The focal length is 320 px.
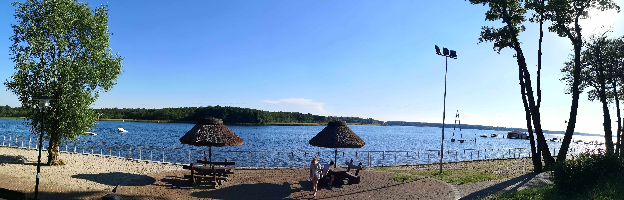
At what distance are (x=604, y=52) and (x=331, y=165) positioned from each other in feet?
79.6

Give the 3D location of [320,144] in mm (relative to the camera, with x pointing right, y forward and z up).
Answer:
(345, 13344, -1858)

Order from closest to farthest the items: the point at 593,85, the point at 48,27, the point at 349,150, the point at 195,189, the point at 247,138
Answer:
the point at 195,189, the point at 48,27, the point at 593,85, the point at 349,150, the point at 247,138

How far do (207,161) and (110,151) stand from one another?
48.4ft

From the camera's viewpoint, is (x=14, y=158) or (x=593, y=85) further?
(x=593, y=85)

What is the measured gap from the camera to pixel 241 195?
34.2ft

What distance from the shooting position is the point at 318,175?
10742 mm

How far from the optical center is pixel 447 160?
1180 inches

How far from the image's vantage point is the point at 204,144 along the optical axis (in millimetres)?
12484

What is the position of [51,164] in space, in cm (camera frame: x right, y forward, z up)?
(-1286, 1561, -317)

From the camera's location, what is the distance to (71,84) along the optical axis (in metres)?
15.7

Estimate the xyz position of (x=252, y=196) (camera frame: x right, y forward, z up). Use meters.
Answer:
(-1.94, 10.38, -3.16)

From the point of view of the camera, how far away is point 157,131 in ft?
241

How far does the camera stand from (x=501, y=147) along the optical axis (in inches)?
2643

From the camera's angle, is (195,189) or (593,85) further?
(593,85)

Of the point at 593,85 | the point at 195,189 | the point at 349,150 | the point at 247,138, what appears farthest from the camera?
the point at 247,138

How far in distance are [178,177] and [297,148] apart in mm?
31401

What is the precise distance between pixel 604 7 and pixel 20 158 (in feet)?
110

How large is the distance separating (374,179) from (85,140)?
145 feet

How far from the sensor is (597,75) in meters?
24.8

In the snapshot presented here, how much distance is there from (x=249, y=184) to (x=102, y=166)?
861cm

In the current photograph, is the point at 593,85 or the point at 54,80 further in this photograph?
the point at 593,85

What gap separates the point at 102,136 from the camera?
55.8 meters
